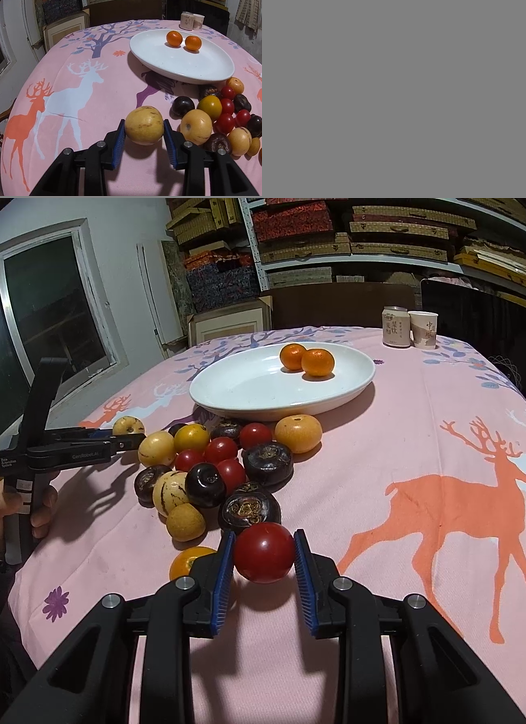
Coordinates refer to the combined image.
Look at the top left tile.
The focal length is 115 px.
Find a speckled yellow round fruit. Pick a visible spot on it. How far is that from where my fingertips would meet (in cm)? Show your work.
Where the fingertips would meet: at (143, 124), depth ≈ 13.1 cm
Speckled yellow round fruit: at (144, 124), depth ≈ 9.1 cm
Forward = object depth − fingertip depth = 9.1 − 13.1 = -4.0 cm
Right of the fingertips ≈ 0.0 cm
Down from the fingertips ≈ -1.0 cm
Total distance = √(forward² + right² + down²) = √((-4.0)² + 0.0² + (-1.0)²) = 4.1 cm
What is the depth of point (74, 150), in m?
0.114
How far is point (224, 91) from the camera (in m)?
0.163
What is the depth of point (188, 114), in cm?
12.3
